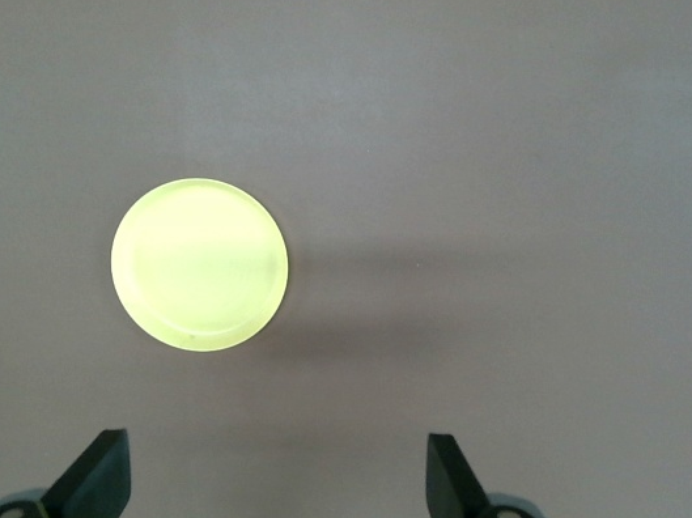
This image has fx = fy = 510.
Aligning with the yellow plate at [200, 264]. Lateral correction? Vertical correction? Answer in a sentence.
Relative to where the gripper currently aims, the yellow plate at [200, 264] lies 11 cm left and 1 cm up.
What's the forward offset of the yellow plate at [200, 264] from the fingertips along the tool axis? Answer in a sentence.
The along-axis distance from the fingertips to the yellow plate at [200, 264] works out to 39 cm.
